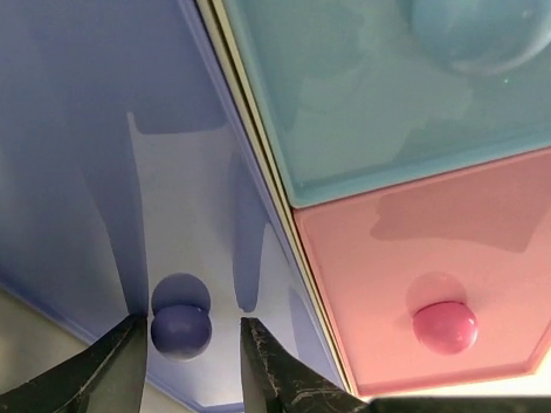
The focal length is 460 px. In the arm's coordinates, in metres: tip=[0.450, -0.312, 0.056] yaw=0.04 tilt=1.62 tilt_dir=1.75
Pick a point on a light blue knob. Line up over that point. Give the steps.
Light blue knob: at (454, 29)
Going straight down, the gripper lands at: (191, 326)
Gap right in the image ~ -0.074 m (as if seen from straight overhead; perspective puts the point's pixel right of the landing spot)
Gap up in the image ~ -0.021 m (as if seen from straight overhead; perspective puts the point's pixel above the landing spot)
Image right, in the arm's axes = (cos(yaw), sin(yaw)) = (cos(0.04), sin(0.04)) = (0.999, 0.040)
Image up, in the arm's axes = (-sin(yaw), cos(yaw)) = (-0.040, 0.999)
Move = gap right * image right + gap up * image up = -0.074 * (0.999, 0.040) + (-0.021) * (-0.040, 0.999) = (-0.073, -0.024) m
Goal = tip + move = (0.450, -0.312) + (-0.073, -0.024) = (0.377, -0.336) m
Length of the move = sqrt((-0.073)**2 + (-0.024)**2) = 0.077 m
Lined up to begin with (within 0.02 m)? 0.077 >= 0.02, so no
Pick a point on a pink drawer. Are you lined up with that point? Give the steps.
Pink drawer: at (490, 238)
Going straight down, the gripper lands at: (191, 326)
Gap right in the image ~ -0.009 m (as if seen from straight overhead; perspective puts the point's pixel right of the landing spot)
Gap up in the image ~ -0.002 m
Image right, in the arm's axes = (cos(yaw), sin(yaw)) = (cos(0.04), sin(0.04)) = (0.999, 0.040)
Image up, in the arm's axes = (-sin(yaw), cos(yaw)) = (-0.040, 0.999)
Move = gap right * image right + gap up * image up = -0.009 * (0.999, 0.040) + (-0.002) * (-0.040, 0.999) = (-0.009, -0.002) m
Goal = tip + move = (0.450, -0.312) + (-0.009, -0.002) = (0.441, -0.314) m
Length of the move = sqrt((-0.009)**2 + (-0.002)**2) = 0.009 m
Lined up (within 0.02 m)? 0.009 < 0.02, so yes
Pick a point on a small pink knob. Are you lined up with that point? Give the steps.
Small pink knob: at (446, 328)
Going straight down, the gripper lands at: (191, 326)
Gap right in the image ~ 0.026 m
Gap up in the image ~ -0.002 m
Image right, in the arm's axes = (cos(yaw), sin(yaw)) = (cos(0.04), sin(0.04)) = (0.999, 0.040)
Image up, in the arm's axes = (-sin(yaw), cos(yaw)) = (-0.040, 0.999)
Move = gap right * image right + gap up * image up = 0.026 * (0.999, 0.040) + (-0.002) * (-0.040, 0.999) = (0.026, -0.001) m
Goal = tip + move = (0.450, -0.312) + (0.026, -0.001) = (0.476, -0.313) m
Length of the move = sqrt(0.026**2 + (-0.001)**2) = 0.026 m
Lined up (within 0.02 m)? 0.026 >= 0.02, so no
